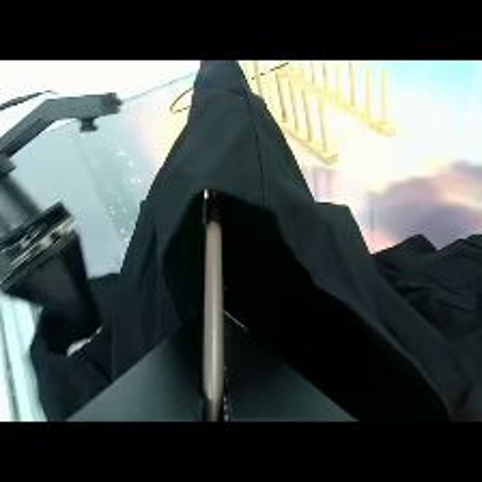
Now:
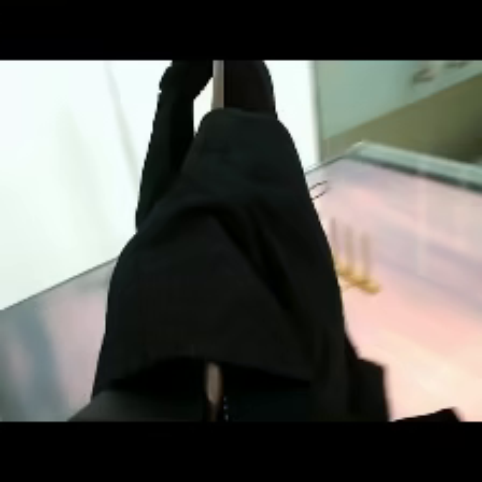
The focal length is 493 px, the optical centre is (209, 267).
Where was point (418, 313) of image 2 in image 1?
[435, 155]
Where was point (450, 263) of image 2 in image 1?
out of view
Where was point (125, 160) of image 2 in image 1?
out of view
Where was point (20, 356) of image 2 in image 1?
[29, 189]
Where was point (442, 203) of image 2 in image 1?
out of view
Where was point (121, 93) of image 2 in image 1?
out of view
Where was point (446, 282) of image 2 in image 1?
out of view
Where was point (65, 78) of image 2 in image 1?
out of view
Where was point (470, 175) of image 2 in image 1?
out of view
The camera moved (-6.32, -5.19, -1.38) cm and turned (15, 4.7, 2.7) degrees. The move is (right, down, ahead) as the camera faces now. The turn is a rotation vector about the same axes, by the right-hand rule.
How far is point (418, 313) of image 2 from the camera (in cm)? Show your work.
Match in image 1: (435, 155)
Lens distortion: small
With the camera's turn undone = (435, 155) rotated by (-15, -4.7, -2.7) degrees = (380, 278)
Shift in x = 380 − 418 = -38 px
Pixels from centre = 380 − 209 = 171 px
Depth = (focal length × move right − pixels from centre × move ahead) ÷ shift = (493 × (-6.32) − 171 × (-1.38)) ÷ (-38) = (-3115.76 − (-235.98)) ÷ (-38) = -2879.78 ÷ (-38) = 75.8 cm
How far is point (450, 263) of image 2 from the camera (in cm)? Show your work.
Match in image 1: out of view, so can't triangulate
Estimated depth ≈ 83.6 cm
